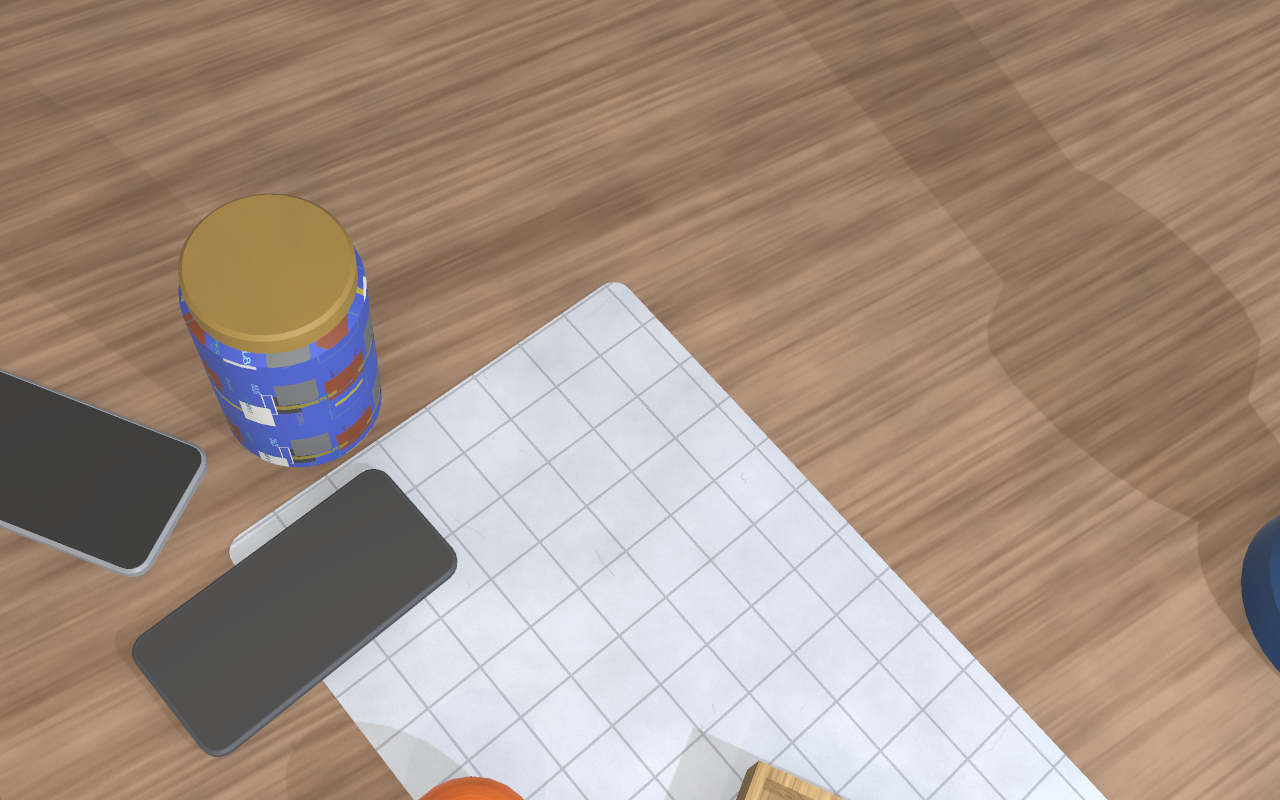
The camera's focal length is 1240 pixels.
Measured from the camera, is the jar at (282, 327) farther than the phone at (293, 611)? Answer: No
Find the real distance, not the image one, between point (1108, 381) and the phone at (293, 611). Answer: 47.6 cm
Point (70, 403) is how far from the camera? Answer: 63.4 cm
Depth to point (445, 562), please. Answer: 62.2 cm
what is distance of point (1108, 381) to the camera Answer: 72.9 cm
